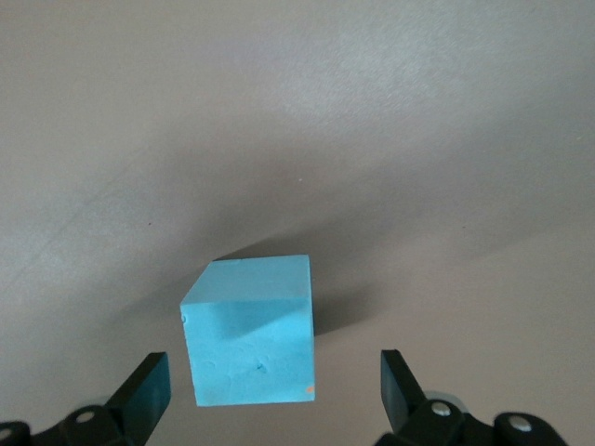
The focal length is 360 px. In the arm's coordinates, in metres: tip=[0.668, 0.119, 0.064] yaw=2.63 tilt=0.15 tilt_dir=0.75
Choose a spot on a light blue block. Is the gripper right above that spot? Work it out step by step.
Light blue block: at (247, 330)
Going straight down, the gripper lands at: (277, 345)
Error right in the picture ≈ -0.014 m
Error up in the picture ≈ 0.008 m
Picture right, in the arm's axes = (cos(yaw), sin(yaw)) = (cos(2.63), sin(2.63)) = (-0.872, 0.490)
Picture up, in the arm's axes = (-sin(yaw), cos(yaw)) = (-0.490, -0.872)
Move = error right × picture right + error up × picture up = -0.014 × (-0.872, 0.490) + 0.008 × (-0.490, -0.872) = (0.008, -0.014) m
Target = tip + move = (0.668, 0.119) + (0.008, -0.014) = (0.676, 0.105) m
Distance to move = √(0.008² + (-0.014)²) = 0.016 m
Lined up (within 0.02 m)? 0.016 < 0.02, so yes
